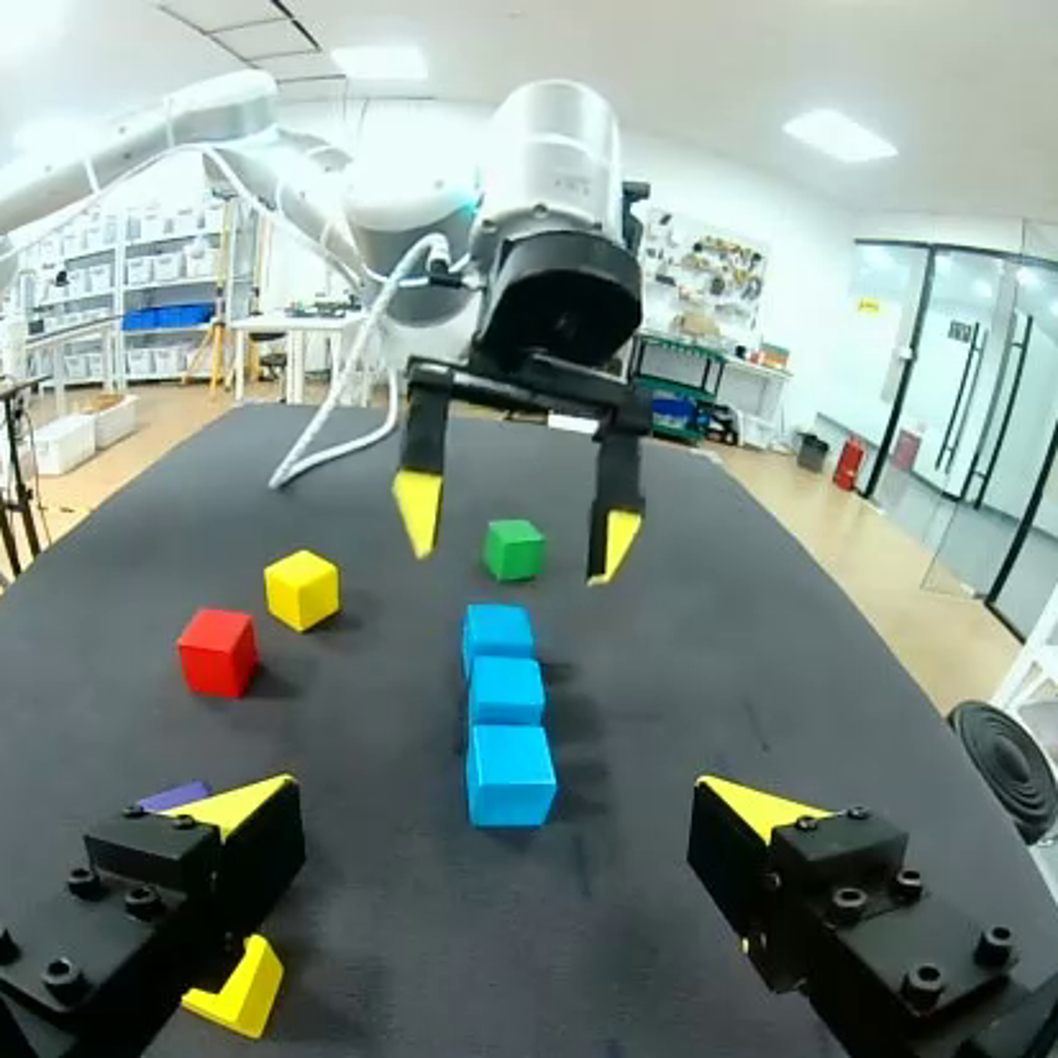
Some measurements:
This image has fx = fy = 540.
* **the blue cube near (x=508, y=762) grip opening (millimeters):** 32
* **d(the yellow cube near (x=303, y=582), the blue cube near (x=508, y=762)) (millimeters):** 151
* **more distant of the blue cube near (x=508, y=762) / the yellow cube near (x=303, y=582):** yellow cube
